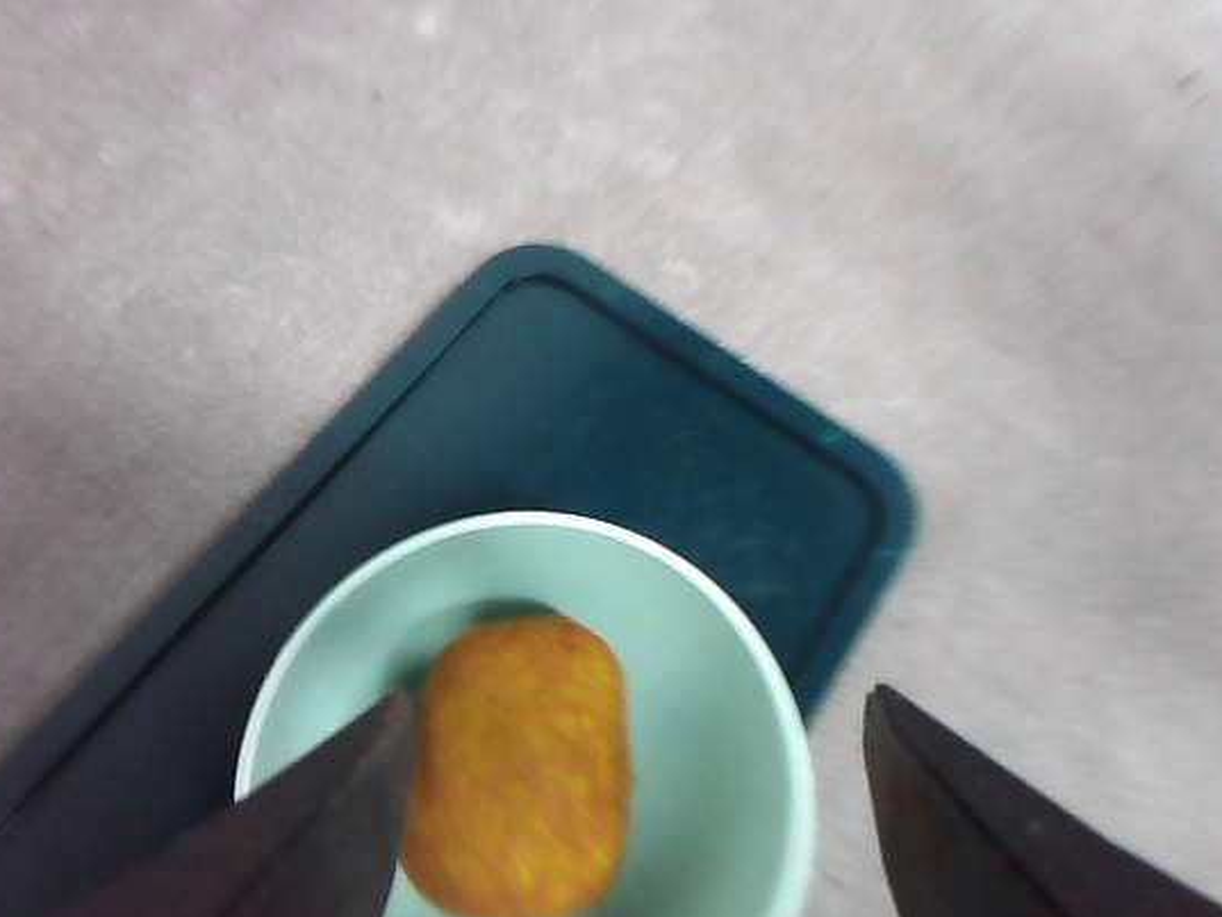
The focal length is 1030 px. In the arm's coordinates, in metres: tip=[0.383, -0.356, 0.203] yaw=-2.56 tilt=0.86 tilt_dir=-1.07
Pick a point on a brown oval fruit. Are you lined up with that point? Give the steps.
Brown oval fruit: pixel (517, 770)
Going straight down, the gripper lands at: (602, 869)
Offset right in the picture ≈ -0.020 m
Offset up in the picture ≈ 0.019 m
Picture right, in the arm's axes = (cos(yaw), sin(yaw)) = (cos(-2.56), sin(-2.56)) = (-0.836, -0.549)
Picture up, in the arm's axes = (-sin(yaw), cos(yaw)) = (0.549, -0.836)
Move = offset right * picture right + offset up * picture up = -0.020 * (-0.836, -0.549) + 0.019 * (0.549, -0.836) = (0.027, -0.005) m
Goal = tip + move = (0.383, -0.356) + (0.027, -0.005) = (0.410, -0.361) m
Distance to move = sqrt(0.027^2 + (-0.005)^2) = 0.027 m
Lined up (within 0.02 m)? 0.027 >= 0.02, so no
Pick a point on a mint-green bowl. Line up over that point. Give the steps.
Mint-green bowl: pixel (761, 679)
Going straight down, the gripper lands at: (602, 869)
Offset right in the picture ≈ 0.036 m
Offset up in the picture ≈ 0.040 m
Picture right, in the arm's axes = (cos(yaw), sin(yaw)) = (cos(-2.56), sin(-2.56)) = (-0.836, -0.549)
Picture up, in the arm's axes = (-sin(yaw), cos(yaw)) = (0.549, -0.836)
Move = offset right * picture right + offset up * picture up = 0.036 * (-0.836, -0.549) + 0.040 * (0.549, -0.836) = (-0.008, -0.053) m
Goal = tip + move = (0.383, -0.356) + (-0.008, -0.053) = (0.375, -0.409) m
Distance to move = sqrt((-0.008)^2 + (-0.053)^2) = 0.054 m
Lined up before moving (within 0.02 m)? 0.054 >= 0.02, so no
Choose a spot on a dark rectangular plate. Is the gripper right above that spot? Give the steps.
Dark rectangular plate: pixel (583, 403)
Going straight down, the gripper lands at: (602, 869)
Offset right in the picture ≈ -0.006 m
Offset up in the picture ≈ 0.140 m
Picture right, in the arm's axes = (cos(yaw), sin(yaw)) = (cos(-2.56), sin(-2.56)) = (-0.836, -0.549)
Picture up, in the arm's axes = (-sin(yaw), cos(yaw)) = (0.549, -0.836)
Move = offset right * picture right + offset up * picture up = -0.006 * (-0.836, -0.549) + 0.140 * (0.549, -0.836) = (0.082, -0.114) m
Goal = tip + move = (0.383, -0.356) + (0.082, -0.114) = (0.465, -0.470) m
Distance to move = sqrt(0.082^2 + (-0.114)^2) = 0.140 m
Lined up (within 0.02 m)? 0.140 >= 0.02, so no
